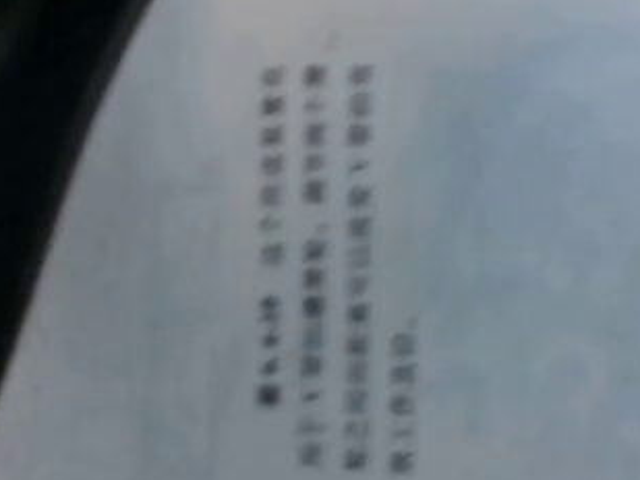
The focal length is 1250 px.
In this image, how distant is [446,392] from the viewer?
134 mm

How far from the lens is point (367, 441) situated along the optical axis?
13.5cm

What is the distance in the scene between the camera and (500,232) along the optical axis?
13.6 centimetres

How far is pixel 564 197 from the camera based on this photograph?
0.441 feet

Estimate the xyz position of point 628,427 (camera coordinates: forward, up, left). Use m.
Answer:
(0.128, -0.019, -0.032)

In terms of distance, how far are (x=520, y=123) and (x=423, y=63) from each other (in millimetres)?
13

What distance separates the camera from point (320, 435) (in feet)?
0.447

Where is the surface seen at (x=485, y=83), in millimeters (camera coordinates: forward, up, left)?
(140, 17, -18)

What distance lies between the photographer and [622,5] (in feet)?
0.451

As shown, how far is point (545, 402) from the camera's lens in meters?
0.131

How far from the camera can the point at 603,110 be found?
5.33 inches

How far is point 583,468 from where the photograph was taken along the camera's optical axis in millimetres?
128

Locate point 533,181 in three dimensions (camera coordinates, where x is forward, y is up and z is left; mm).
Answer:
(136, 6, -23)
